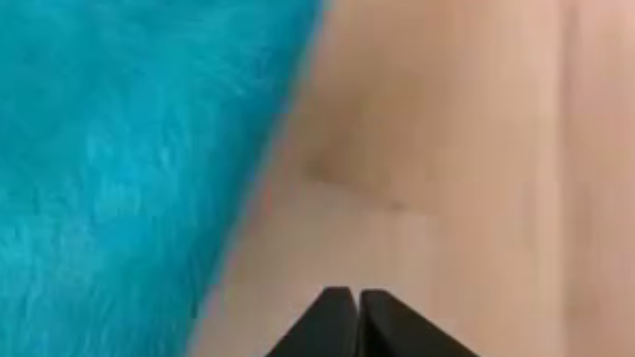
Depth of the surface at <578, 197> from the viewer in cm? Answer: 22.9 cm
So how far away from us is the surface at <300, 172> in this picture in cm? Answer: 19.3 cm
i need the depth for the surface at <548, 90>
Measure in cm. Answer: 24.2 cm
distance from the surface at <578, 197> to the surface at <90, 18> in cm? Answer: 16.0 cm
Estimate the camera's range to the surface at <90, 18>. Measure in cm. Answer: 17.4 cm
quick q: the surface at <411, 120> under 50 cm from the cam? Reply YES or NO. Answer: YES
